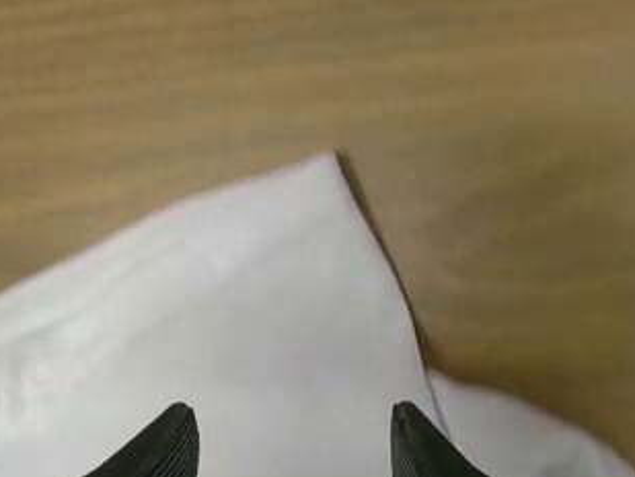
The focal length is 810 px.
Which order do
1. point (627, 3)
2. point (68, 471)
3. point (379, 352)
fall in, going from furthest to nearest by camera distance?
point (68, 471)
point (379, 352)
point (627, 3)

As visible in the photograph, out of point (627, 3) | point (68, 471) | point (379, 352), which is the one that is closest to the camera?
point (627, 3)

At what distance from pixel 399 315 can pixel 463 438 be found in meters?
0.037

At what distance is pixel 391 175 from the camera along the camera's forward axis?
218 millimetres

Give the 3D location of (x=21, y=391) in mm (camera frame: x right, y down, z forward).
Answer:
(-94, 48, 252)

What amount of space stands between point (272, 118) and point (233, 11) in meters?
0.032

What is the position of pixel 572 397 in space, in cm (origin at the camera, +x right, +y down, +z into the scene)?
(6.5, 4.1, 20.3)

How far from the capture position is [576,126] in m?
0.202

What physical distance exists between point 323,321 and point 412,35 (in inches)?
3.13

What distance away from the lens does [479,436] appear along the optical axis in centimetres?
20.7

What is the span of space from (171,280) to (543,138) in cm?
11.2

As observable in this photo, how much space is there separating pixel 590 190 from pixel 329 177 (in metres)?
0.068

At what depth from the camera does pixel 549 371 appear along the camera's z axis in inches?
8.05

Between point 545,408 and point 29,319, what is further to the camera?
point 29,319

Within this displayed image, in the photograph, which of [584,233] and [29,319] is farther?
[29,319]

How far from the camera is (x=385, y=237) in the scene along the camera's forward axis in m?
0.219

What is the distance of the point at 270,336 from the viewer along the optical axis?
0.751 ft

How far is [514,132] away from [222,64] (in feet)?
0.276

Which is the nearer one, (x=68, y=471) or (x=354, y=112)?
(x=354, y=112)

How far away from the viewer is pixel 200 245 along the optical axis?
23.7 cm

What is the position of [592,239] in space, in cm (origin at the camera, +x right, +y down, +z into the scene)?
(6.8, 0.0, 20.1)

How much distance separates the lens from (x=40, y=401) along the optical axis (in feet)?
0.820

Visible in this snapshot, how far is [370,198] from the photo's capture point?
0.722 ft
